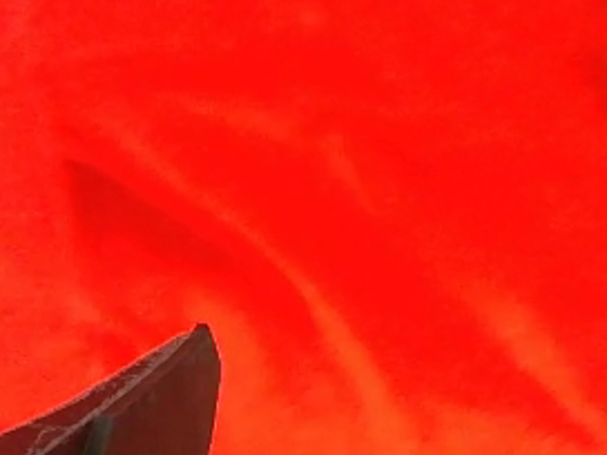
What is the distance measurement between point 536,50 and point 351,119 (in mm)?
46

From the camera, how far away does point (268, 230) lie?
0.219 meters

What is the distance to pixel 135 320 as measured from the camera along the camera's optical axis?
237 mm

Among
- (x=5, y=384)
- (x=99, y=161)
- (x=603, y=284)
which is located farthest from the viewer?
(x=5, y=384)

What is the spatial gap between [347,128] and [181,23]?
4.4 centimetres

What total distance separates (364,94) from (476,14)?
3.2 centimetres

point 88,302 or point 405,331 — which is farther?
point 88,302

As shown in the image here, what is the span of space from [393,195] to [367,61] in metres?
0.033

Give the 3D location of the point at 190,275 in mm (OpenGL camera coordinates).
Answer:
(-28, -12, -230)

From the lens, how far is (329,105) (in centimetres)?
20.7

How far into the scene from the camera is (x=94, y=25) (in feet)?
0.698

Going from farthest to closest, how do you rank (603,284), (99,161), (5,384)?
(5,384) → (99,161) → (603,284)

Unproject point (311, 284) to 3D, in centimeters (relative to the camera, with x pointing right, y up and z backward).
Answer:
(0.3, -1.4, -22.0)

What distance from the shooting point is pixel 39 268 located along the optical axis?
0.782ft

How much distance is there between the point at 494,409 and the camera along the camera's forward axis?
217 mm

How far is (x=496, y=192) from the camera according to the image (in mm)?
206

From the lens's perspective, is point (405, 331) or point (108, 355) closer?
point (405, 331)

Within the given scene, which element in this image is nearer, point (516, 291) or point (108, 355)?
point (516, 291)

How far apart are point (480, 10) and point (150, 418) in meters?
0.120

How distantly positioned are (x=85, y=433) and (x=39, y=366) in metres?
0.150

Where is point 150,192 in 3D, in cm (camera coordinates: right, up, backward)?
(-3.7, 0.8, -22.5)

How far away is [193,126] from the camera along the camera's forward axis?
217 millimetres

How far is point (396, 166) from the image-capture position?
209mm
